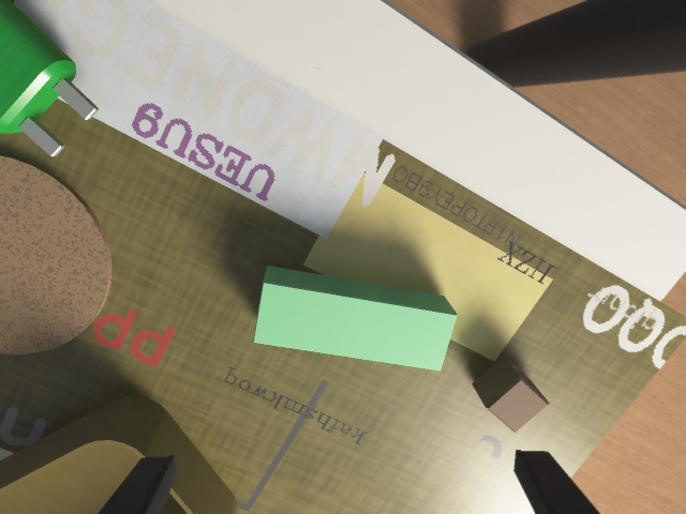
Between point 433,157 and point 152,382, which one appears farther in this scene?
point 152,382

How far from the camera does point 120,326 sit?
0.240 m

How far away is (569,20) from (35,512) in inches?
25.76

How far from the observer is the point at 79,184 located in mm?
218

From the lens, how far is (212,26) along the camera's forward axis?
0.203 meters

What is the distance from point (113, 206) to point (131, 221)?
10 millimetres

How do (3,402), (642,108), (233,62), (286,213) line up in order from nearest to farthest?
1. (233,62)
2. (286,213)
3. (3,402)
4. (642,108)

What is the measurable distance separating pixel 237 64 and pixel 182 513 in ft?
0.799

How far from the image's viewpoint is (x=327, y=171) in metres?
0.224

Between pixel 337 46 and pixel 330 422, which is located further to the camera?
pixel 330 422

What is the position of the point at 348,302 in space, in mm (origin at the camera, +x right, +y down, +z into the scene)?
(3, 21, 218)

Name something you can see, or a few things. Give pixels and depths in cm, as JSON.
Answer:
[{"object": "coaster", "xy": [47, 259], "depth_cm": 22.4}, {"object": "plug", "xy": [33, 79], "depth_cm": 18.2}, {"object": "cube", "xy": [509, 394], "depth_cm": 23.9}, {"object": "block", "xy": [353, 318], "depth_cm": 22.1}]

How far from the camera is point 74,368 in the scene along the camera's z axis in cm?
24.5

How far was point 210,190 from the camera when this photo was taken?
8.77 inches

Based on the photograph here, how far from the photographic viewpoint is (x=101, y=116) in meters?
0.210

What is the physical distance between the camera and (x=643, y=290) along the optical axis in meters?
0.253

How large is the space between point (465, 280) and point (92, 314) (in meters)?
0.185

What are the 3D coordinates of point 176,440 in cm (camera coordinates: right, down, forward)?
(-8.7, 9.6, 25.1)
